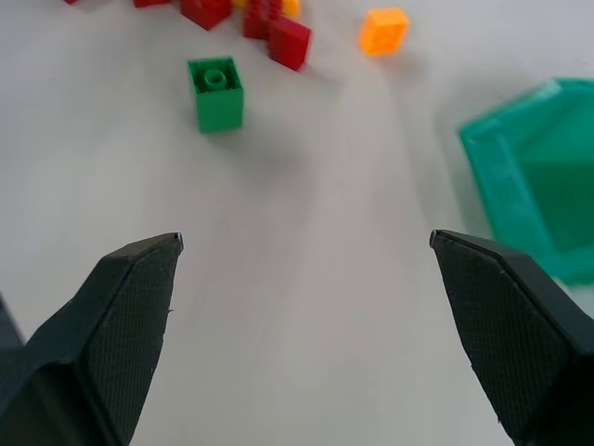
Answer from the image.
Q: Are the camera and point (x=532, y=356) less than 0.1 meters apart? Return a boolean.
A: True
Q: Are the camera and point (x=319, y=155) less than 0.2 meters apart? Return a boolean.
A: False
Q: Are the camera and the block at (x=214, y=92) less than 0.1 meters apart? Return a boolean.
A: False
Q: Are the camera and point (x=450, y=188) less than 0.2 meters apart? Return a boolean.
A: False
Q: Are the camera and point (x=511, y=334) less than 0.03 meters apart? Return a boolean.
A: False
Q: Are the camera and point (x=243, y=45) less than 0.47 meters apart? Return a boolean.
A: True
